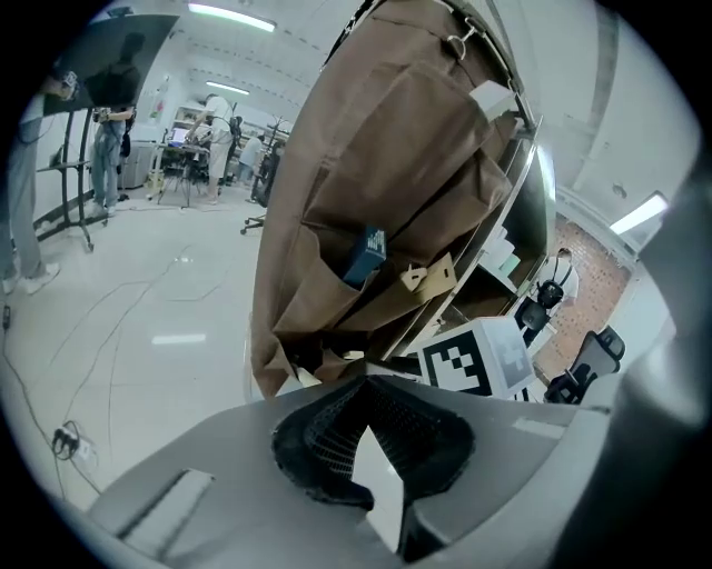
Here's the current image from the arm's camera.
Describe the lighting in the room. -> Bright, from white ceiling lights.
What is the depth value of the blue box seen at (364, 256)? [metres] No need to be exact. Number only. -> 0.13
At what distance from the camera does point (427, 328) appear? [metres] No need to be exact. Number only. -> 0.32
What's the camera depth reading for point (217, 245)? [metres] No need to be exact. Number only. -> 1.15
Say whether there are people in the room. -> Yes, there are several.
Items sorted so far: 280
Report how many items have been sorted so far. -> 280 items
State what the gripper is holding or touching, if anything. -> A flat, pale, pointed piece, seemingly between its black fingers.
